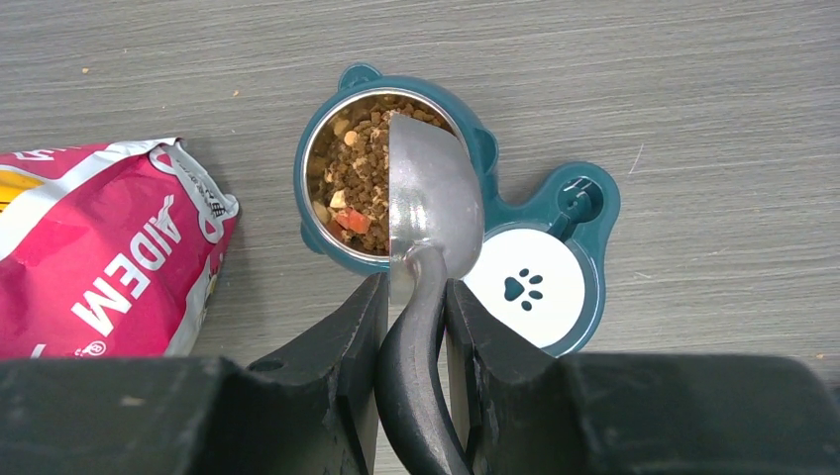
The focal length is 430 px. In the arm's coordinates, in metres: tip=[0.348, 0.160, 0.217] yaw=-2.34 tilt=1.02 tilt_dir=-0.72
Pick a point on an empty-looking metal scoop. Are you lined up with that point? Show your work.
Empty-looking metal scoop: at (436, 223)
Spot straight below the gripper: (413, 287)
Error right in the picture ≈ 0.007 m
Error up in the picture ≈ 0.025 m
Picture right, in the arm's axes = (cos(yaw), sin(yaw)) = (cos(-2.34), sin(-2.34)) = (-0.696, -0.718)
Picture up, in the arm's axes = (-sin(yaw), cos(yaw)) = (0.718, -0.696)
Move = error right * picture right + error up * picture up = 0.007 * (-0.696, -0.718) + 0.025 * (0.718, -0.696) = (0.013, -0.022) m
Target = tip + move = (0.348, 0.160) + (0.013, -0.022) = (0.361, 0.138) m
Distance to move = sqrt(0.013^2 + (-0.022)^2) = 0.026 m
Lined up (within 0.02 m)? 0.026 >= 0.02, so no
